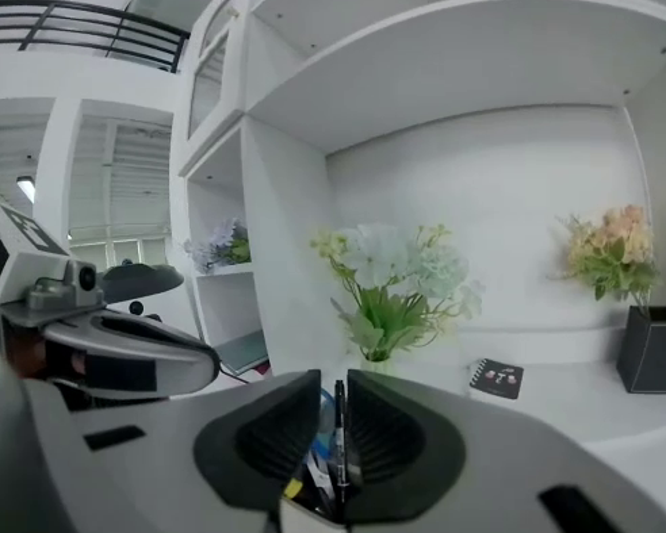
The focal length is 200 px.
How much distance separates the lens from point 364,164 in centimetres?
44.1

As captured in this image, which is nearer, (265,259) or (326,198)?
(265,259)

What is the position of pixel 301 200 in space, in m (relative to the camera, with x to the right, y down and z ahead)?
(-0.063, -0.130, 0.391)

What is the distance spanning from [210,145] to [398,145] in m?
0.390

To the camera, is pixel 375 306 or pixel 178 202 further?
pixel 178 202

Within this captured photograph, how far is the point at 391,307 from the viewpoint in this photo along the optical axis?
206 mm

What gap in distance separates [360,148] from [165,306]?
89.1 cm

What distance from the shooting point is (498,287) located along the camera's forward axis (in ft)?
1.060

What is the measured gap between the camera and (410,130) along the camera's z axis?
0.373m

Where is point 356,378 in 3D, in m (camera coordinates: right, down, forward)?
(0.012, 0.058, 0.097)

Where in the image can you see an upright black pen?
(340, 447)

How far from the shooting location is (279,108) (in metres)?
0.284

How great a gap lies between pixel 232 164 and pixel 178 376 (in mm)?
456

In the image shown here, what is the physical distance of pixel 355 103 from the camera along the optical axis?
292 mm

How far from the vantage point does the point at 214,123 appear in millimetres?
306

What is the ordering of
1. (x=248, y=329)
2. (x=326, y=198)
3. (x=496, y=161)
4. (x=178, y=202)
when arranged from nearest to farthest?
(x=496, y=161) < (x=326, y=198) < (x=248, y=329) < (x=178, y=202)

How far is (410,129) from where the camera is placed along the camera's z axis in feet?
1.223

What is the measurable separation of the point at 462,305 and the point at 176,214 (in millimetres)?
1645
